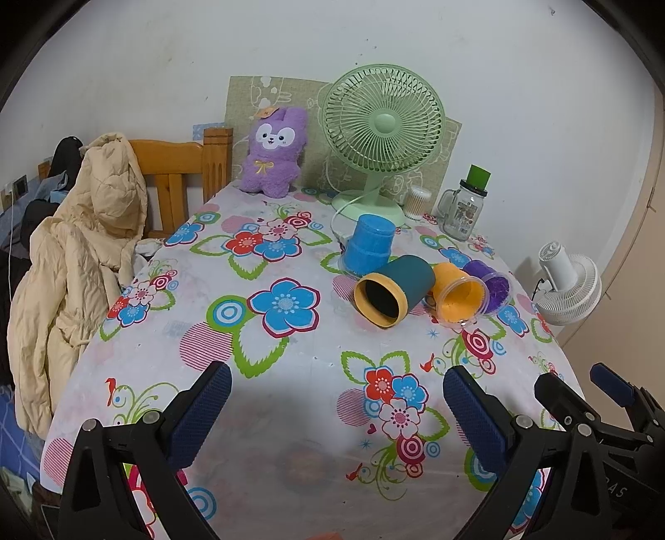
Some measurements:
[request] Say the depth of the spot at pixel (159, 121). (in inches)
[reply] 18.4 inches
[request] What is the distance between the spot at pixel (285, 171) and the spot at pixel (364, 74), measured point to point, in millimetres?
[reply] 275 millimetres
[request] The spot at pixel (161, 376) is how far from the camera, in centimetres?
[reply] 19.0 centimetres
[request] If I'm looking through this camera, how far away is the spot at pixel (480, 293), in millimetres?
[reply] 310 millimetres
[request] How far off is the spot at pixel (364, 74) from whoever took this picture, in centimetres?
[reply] 31.1 centimetres
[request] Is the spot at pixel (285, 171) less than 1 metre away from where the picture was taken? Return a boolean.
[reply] true
